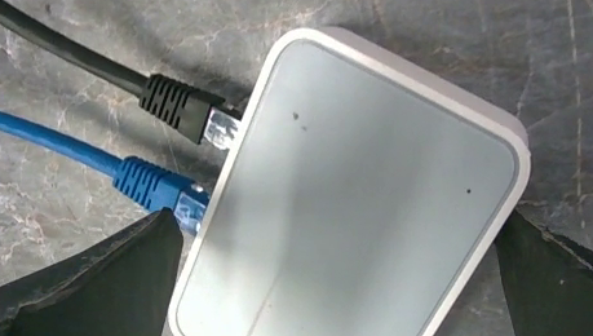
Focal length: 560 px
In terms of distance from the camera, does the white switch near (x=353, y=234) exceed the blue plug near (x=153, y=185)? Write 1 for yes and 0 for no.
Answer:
0
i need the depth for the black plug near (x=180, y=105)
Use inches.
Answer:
Around 6.4 in.
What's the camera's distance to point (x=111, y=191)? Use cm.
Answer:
Around 19.8 cm.
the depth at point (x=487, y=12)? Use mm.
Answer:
Around 138 mm.
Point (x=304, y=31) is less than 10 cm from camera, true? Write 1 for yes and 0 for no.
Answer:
0
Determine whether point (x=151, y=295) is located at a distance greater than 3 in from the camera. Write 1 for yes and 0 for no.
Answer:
1
